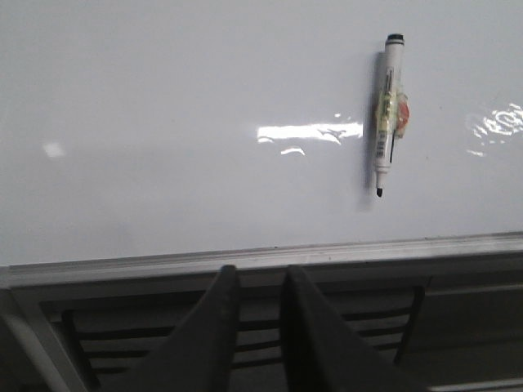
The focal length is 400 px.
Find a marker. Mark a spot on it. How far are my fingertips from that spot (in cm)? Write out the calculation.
Where the fingertips would meet: pixel (260, 294), depth ≈ 11.6 cm
Marker: pixel (387, 104), depth ≈ 33.0 cm
Forward = object depth − fingertip depth = 33.0 − 11.6 = 21.4 cm
Right of the fingertips ≈ 10.3 cm
Down from the fingertips ≈ -9.5 cm
Distance = √(forward² + right² + down²) = √(21.4² + 10.3² + (-9.5)²) = 25.6 cm
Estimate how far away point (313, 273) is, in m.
0.373
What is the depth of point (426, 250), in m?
0.367
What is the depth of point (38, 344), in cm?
41.2
